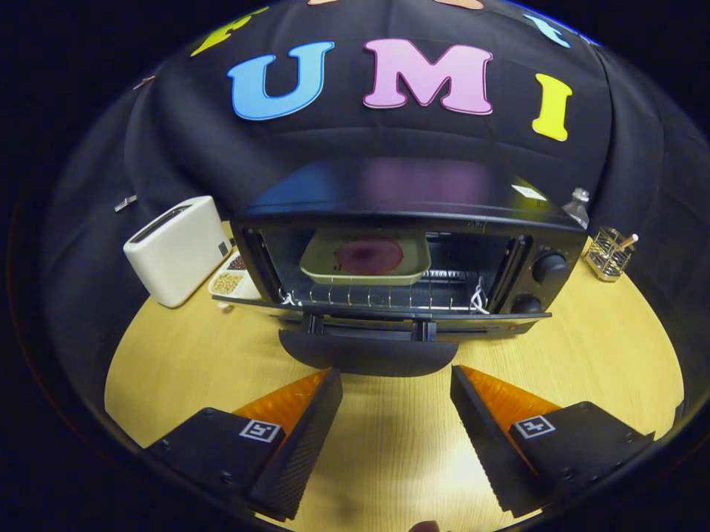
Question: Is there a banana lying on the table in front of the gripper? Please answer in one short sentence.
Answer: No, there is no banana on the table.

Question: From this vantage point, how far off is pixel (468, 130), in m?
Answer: About 0.533 m.

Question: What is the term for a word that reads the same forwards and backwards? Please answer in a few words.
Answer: A palindrome

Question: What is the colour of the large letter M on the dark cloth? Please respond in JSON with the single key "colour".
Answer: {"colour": "pink"}

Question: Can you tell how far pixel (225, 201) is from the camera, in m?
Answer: About 0.766 m.

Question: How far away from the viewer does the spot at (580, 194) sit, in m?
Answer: About 0.257 m.

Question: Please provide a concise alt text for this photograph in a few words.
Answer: Robot gripper facing an open countertop oven

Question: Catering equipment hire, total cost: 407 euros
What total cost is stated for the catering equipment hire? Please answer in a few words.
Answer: 407 euros

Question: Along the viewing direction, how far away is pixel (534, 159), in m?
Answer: About 0.541 m.

